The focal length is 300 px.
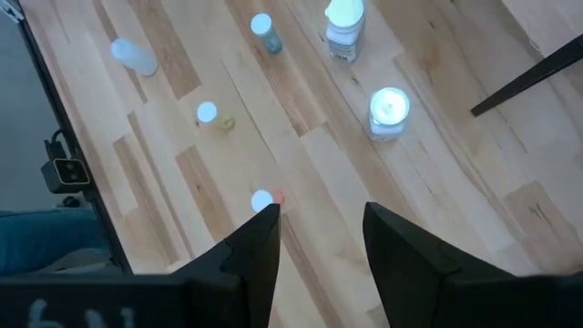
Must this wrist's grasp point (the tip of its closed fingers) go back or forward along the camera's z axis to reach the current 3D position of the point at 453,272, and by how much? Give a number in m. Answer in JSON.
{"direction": "back", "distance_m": 0.049}

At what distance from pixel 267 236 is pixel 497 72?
1.319 ft

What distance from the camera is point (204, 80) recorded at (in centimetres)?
44.0

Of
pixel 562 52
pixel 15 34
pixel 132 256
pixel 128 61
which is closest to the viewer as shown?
pixel 562 52

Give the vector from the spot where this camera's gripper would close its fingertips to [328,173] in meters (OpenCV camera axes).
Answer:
(0.033, -0.010, 0.284)

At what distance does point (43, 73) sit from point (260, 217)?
2.046ft

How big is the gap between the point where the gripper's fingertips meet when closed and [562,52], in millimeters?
216

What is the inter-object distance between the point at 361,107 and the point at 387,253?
0.329m

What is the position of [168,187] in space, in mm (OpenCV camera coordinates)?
(-191, 30, 442)

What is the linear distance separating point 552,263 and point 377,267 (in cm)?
36.9

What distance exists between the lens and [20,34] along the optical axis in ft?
1.723

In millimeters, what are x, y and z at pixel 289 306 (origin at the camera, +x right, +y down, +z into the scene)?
(-9, 187, 394)

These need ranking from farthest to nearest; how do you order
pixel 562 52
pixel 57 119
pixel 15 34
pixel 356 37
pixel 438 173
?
pixel 15 34, pixel 57 119, pixel 438 173, pixel 356 37, pixel 562 52

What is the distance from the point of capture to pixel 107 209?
1.516 ft

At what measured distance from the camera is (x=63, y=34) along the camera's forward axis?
1.655 feet

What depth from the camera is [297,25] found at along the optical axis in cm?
41.5

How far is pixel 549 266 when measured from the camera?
0.334 m

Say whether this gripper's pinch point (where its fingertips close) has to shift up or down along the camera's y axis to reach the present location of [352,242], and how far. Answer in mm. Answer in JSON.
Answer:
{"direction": "down", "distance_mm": 79}

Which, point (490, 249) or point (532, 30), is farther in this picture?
point (490, 249)

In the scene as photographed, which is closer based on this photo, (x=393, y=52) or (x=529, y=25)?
(x=529, y=25)

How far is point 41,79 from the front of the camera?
50.8cm

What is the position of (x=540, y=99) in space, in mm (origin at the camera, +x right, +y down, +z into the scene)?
(290, -80, 346)

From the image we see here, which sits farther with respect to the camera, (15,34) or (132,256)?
(15,34)

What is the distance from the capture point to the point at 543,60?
0.711ft

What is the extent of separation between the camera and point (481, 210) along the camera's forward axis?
352 mm

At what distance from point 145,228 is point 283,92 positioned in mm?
292

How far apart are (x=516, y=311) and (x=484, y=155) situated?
14.61 inches
